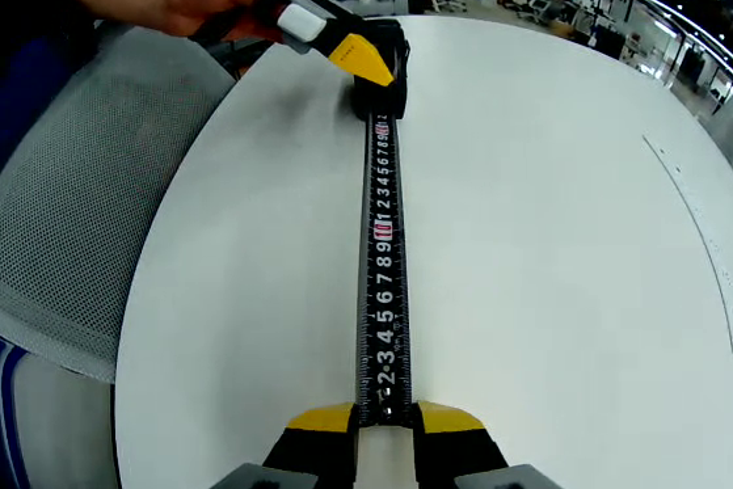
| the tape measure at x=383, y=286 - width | 0.9 inches |
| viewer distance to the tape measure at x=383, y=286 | 5.4 inches |
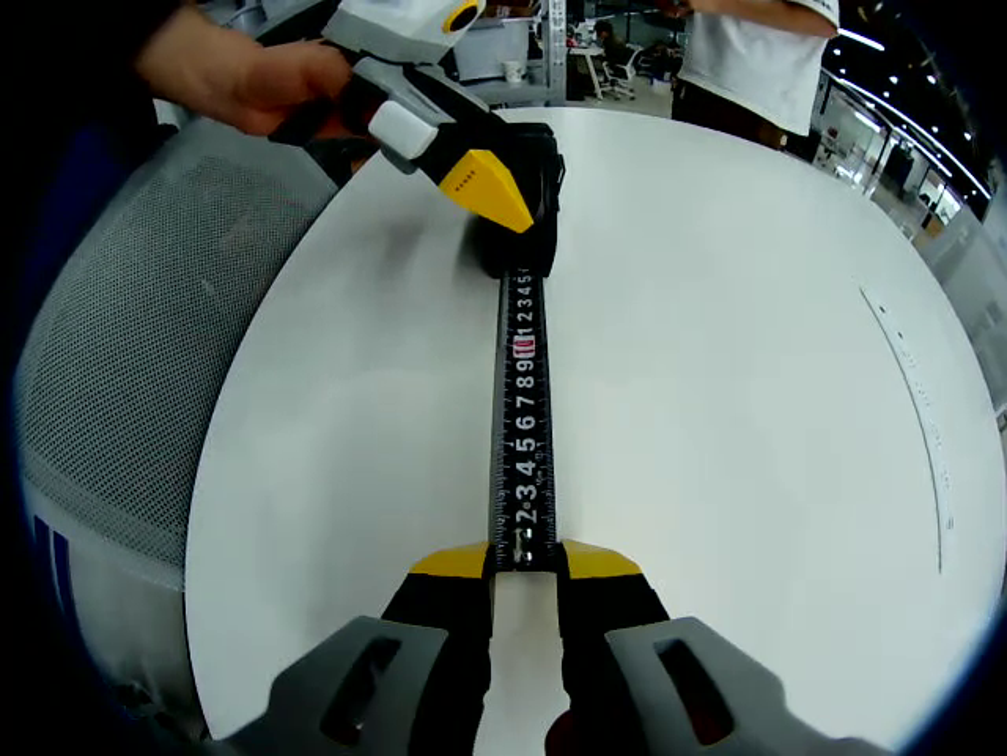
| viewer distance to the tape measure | 5.0 inches |
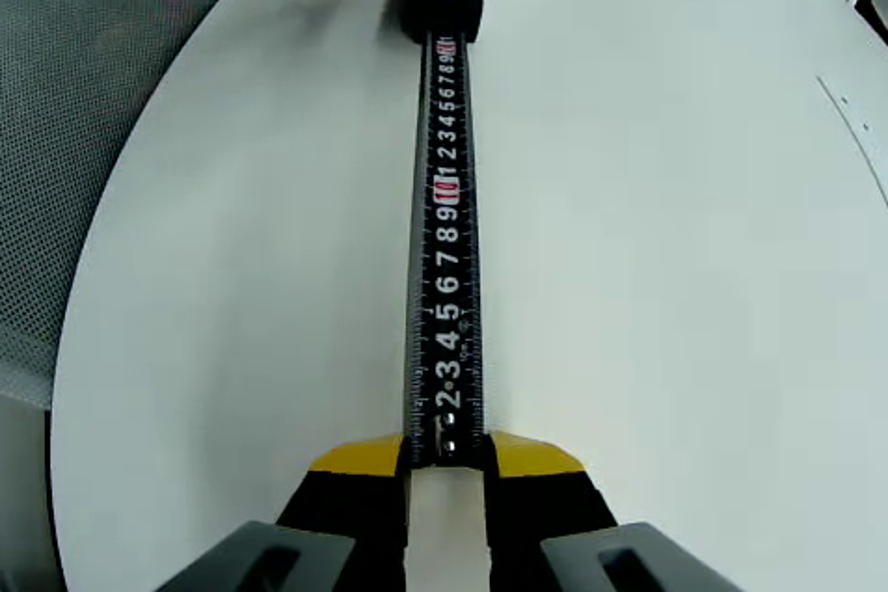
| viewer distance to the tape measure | 4.5 inches |
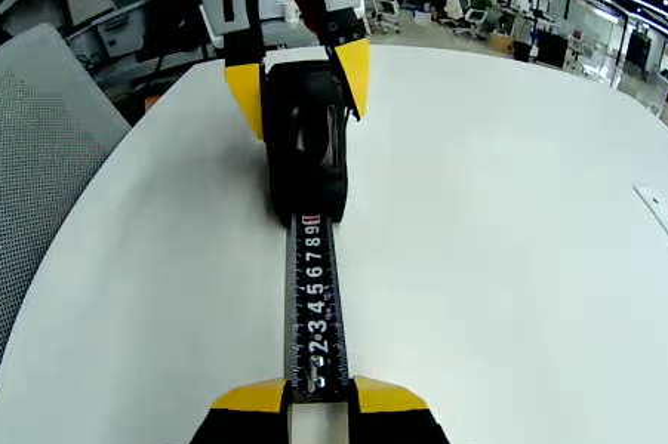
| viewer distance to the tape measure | 4.7 inches |
